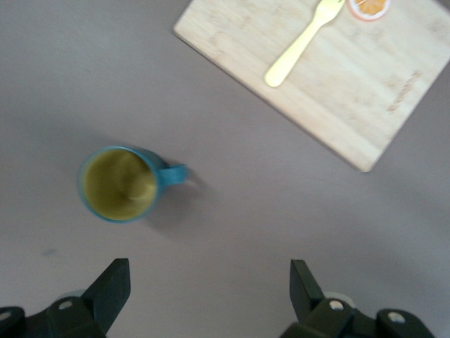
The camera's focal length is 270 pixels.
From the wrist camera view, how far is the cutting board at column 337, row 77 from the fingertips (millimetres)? around 321 mm
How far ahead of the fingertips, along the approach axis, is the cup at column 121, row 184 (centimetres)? around 21.5 cm
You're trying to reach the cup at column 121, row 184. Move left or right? left
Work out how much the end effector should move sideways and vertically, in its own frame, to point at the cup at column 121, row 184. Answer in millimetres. 137 mm to the left, 26 mm up
